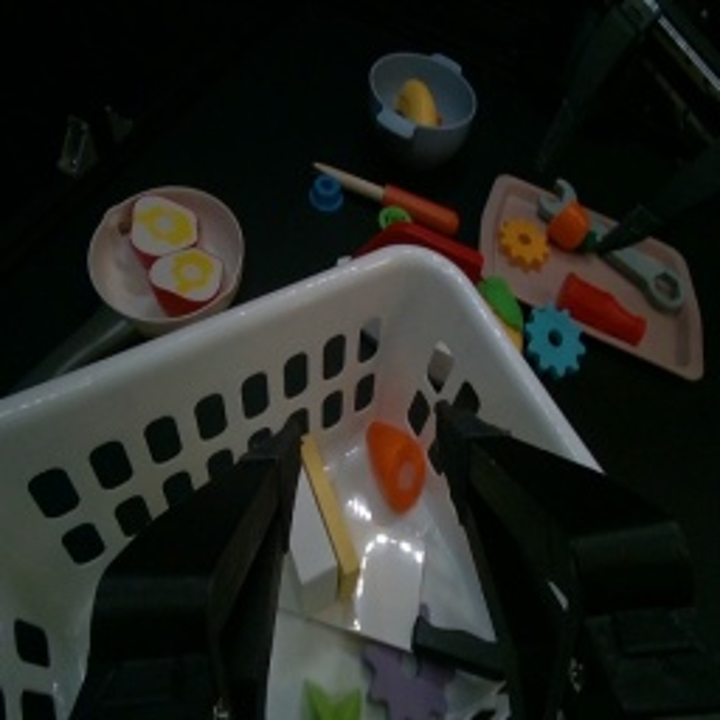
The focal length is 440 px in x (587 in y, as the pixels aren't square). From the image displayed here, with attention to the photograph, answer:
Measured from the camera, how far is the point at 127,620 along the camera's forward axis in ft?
0.226

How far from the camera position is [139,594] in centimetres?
7.0

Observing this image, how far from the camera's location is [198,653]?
2.72 inches

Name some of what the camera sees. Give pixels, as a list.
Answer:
- pink tray (606,268)
- blue bowl (426,102)

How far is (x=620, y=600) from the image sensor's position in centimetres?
7.1
